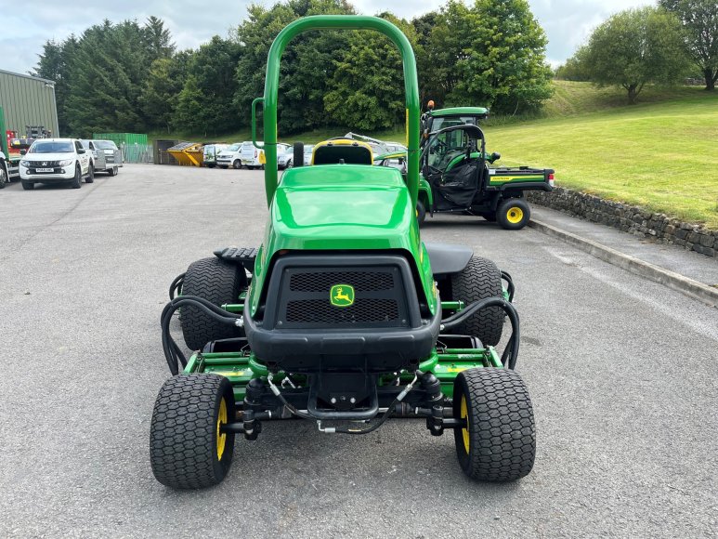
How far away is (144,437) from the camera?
12.5 feet

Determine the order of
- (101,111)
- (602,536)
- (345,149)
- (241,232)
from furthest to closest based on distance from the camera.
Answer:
(101,111) > (241,232) > (345,149) > (602,536)

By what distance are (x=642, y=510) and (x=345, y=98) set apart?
51358 mm

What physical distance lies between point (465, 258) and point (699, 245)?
5939 mm

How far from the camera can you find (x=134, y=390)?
451 centimetres

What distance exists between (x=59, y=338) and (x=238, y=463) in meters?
3.04

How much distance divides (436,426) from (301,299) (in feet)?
3.38

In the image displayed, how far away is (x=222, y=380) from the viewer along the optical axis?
10.9 ft

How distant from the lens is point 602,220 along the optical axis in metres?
12.5

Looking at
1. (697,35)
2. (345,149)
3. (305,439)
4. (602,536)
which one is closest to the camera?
(602,536)

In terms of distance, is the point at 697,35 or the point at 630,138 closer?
the point at 630,138

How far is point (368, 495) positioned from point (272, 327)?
102cm

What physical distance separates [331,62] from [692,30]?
33128 mm

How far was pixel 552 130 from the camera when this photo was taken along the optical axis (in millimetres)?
37906

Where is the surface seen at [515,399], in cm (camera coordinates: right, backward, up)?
(81, -317, -67)

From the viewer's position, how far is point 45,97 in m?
27.0

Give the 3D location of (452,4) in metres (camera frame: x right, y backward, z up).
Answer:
(8.76, -57.09, 24.75)

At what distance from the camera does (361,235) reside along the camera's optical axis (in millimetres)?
3064

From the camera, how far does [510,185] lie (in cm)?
1298

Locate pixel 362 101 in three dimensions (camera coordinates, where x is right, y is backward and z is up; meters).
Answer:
(0.30, -48.97, 13.42)

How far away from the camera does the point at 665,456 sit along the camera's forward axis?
358 cm

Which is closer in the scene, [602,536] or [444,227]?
[602,536]
